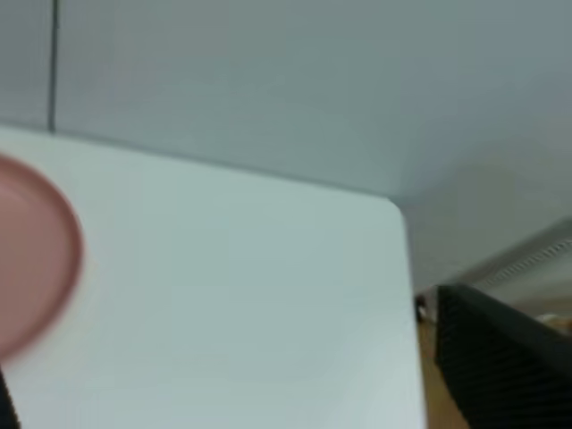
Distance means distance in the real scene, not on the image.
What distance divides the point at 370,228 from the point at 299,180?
0.095 meters

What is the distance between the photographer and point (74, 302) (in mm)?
444

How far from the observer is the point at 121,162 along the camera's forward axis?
1.709 feet

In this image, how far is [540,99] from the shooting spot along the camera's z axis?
48.8 centimetres

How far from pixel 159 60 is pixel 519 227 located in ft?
1.672

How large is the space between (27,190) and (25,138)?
0.191 ft

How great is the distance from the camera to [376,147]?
0.552m

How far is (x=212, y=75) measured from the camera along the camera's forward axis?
45.8 centimetres

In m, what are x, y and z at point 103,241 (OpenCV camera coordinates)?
(-0.161, 0.023, 0.477)

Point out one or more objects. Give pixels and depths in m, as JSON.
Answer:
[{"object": "pink plate", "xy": [35, 260], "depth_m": 0.444}]

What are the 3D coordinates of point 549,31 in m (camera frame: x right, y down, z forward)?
(0.199, -0.139, 0.418)

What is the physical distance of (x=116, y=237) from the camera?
1.589 ft

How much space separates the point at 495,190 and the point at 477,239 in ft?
0.440

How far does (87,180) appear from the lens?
1.635 feet

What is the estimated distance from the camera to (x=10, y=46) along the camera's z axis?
1.407 feet
